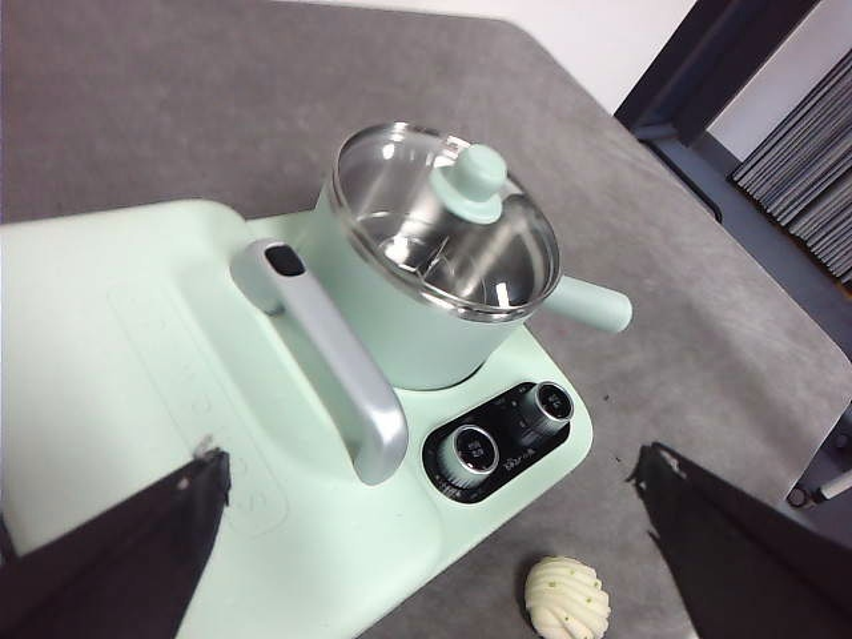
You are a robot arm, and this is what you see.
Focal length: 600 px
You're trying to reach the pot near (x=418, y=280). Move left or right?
left
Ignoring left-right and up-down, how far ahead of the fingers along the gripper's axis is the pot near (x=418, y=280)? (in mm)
206 mm
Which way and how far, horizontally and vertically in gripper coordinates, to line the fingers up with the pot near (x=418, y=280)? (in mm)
left by 10 mm; down by 22 mm
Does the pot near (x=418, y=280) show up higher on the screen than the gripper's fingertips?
yes
